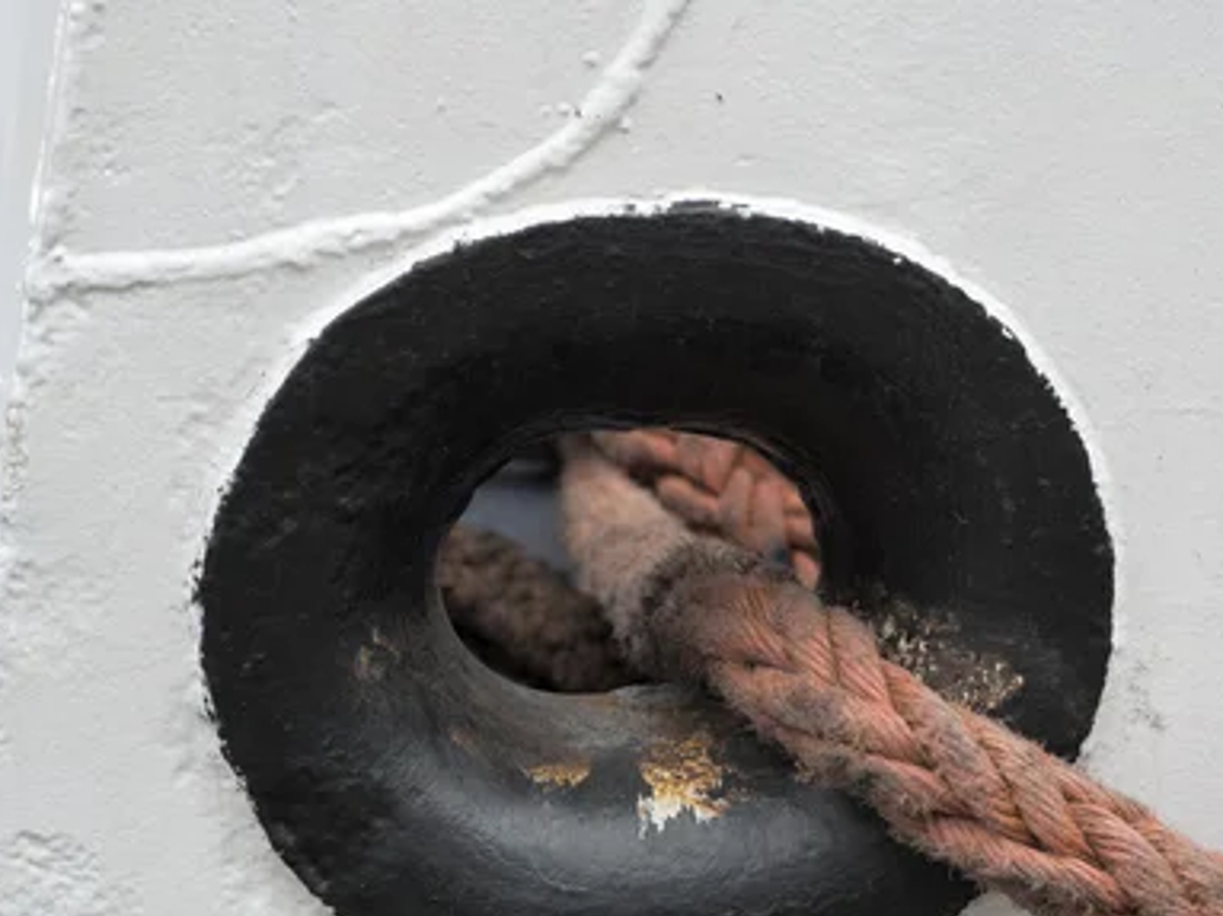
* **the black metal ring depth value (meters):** 1.58
